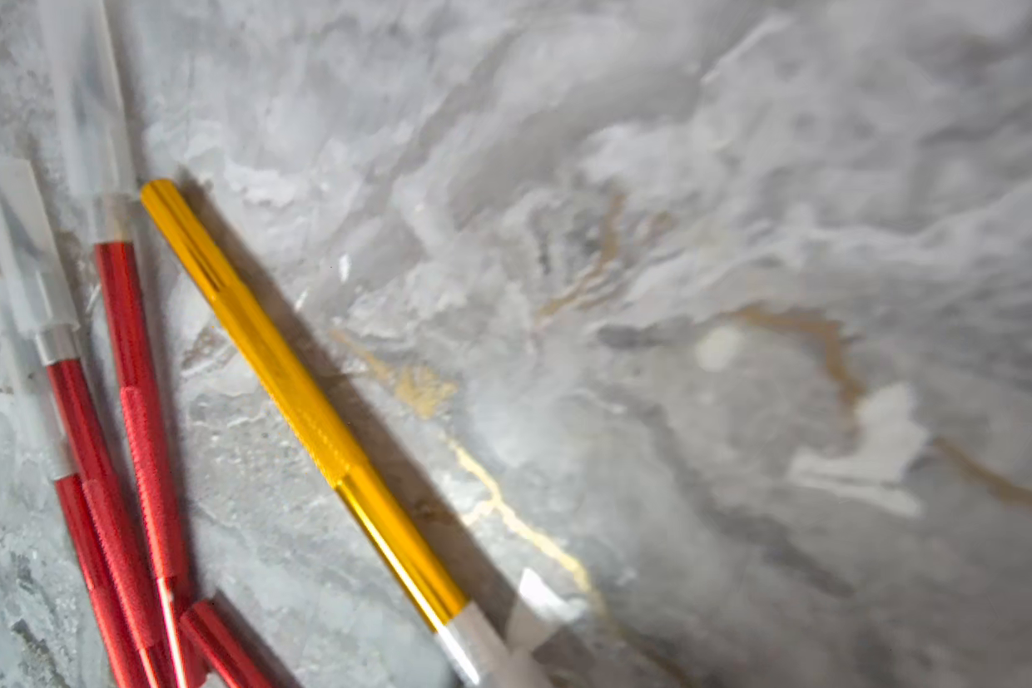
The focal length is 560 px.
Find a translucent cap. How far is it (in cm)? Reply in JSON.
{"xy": [72, 12], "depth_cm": 11.1}
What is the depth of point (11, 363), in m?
0.14
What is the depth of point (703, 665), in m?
0.07
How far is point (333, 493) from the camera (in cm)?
10.4
